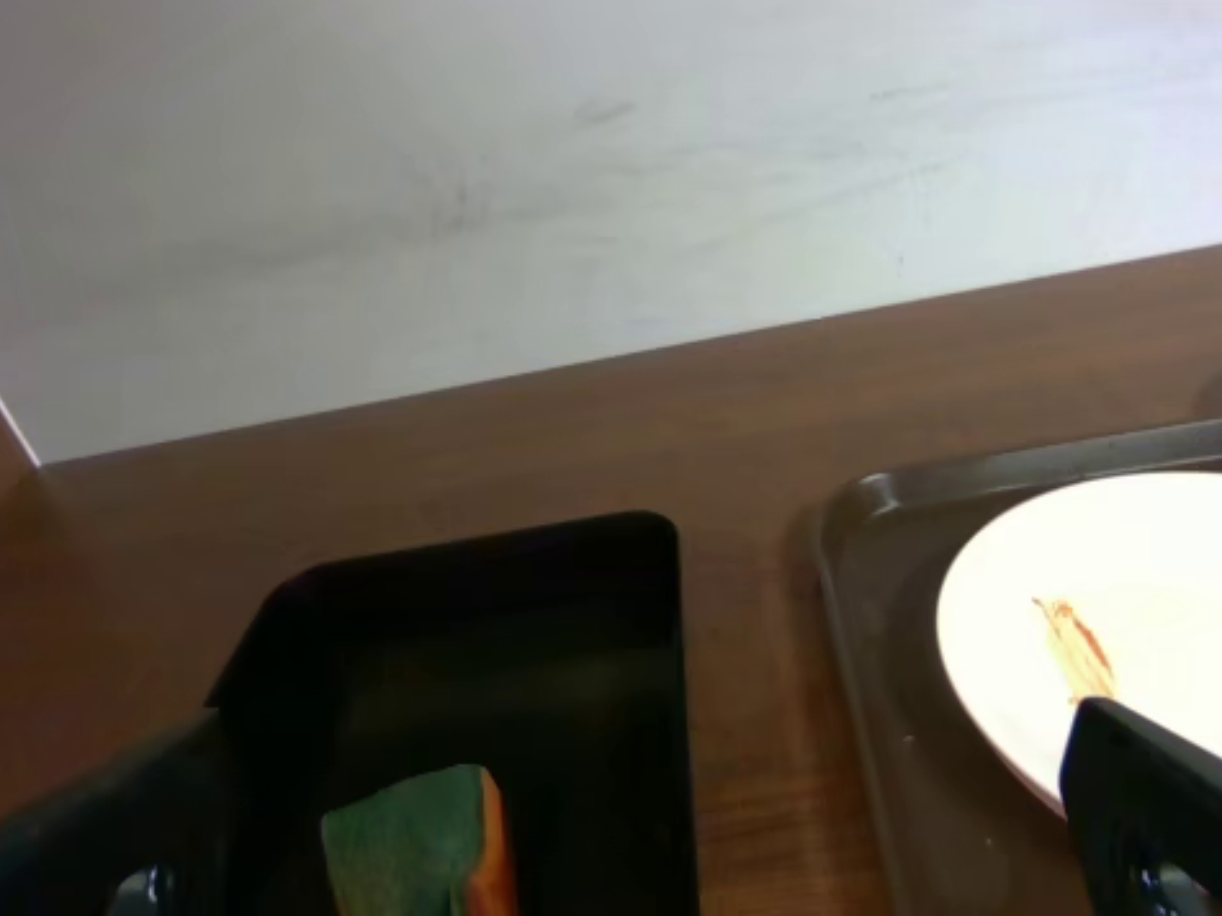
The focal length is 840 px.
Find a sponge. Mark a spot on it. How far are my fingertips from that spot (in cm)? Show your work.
Where the fingertips would meet: pixel (651, 750), depth ≈ 9.5 cm
Sponge: pixel (418, 863), depth ≈ 25.7 cm
Ahead = object depth - fingertip depth = 25.7 - 9.5 = 16.2 cm
Right of the fingertips ≈ -7.4 cm
Down from the fingertips ≈ 9.2 cm
Distance = √(ahead² + right² + down²) = √(16.2² + (-7.4)² + 9.2²) = 20.0 cm
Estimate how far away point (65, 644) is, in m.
0.451
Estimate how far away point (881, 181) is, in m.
0.566
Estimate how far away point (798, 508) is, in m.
0.418
